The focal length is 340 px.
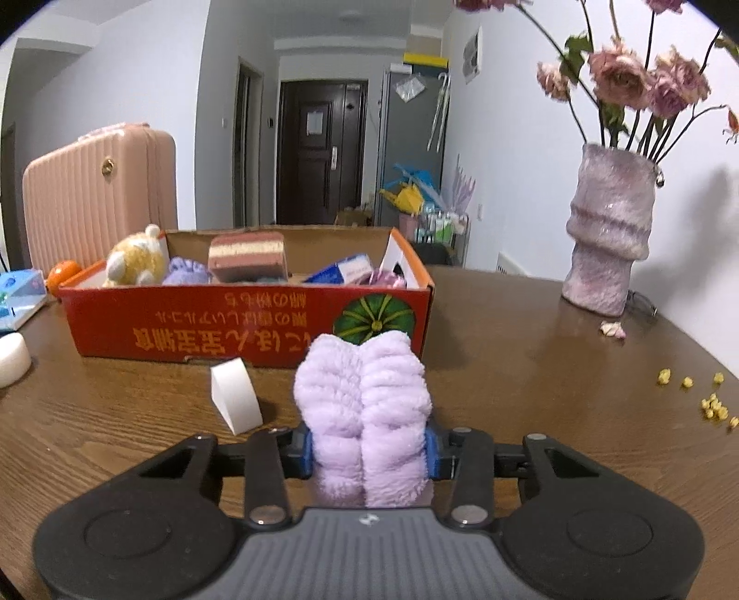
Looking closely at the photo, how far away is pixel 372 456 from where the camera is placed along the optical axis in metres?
0.105

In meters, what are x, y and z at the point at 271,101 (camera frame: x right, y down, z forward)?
(-1.275, -2.968, 3.548)

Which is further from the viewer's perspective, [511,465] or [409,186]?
[409,186]

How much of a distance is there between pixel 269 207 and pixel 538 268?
4.012m

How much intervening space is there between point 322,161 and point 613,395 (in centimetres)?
467.9

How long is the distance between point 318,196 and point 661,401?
472.0cm

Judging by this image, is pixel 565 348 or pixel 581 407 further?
pixel 565 348

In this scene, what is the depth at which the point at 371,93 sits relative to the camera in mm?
3726

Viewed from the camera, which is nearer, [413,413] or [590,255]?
[413,413]

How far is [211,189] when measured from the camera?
260.0 cm

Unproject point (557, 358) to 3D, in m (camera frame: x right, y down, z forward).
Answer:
(0.183, 0.025, 0.301)

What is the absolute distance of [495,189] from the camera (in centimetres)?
144.8

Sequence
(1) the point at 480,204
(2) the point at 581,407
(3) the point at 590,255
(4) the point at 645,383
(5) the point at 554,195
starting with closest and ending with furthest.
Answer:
(2) the point at 581,407 → (4) the point at 645,383 → (3) the point at 590,255 → (5) the point at 554,195 → (1) the point at 480,204

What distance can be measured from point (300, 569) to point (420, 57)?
3403mm

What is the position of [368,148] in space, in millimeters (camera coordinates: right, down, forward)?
(-26, -2457, 4123)

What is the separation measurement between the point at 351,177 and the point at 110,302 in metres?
4.587

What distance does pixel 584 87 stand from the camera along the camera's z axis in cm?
27.8

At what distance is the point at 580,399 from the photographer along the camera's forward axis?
0.796 ft

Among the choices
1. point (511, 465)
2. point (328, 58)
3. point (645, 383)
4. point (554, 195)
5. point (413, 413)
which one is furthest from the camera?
point (328, 58)

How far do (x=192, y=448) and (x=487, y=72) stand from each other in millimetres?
2066

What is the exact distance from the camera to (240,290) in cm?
22.4

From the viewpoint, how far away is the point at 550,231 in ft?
3.161

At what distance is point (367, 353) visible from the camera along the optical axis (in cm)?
14.1
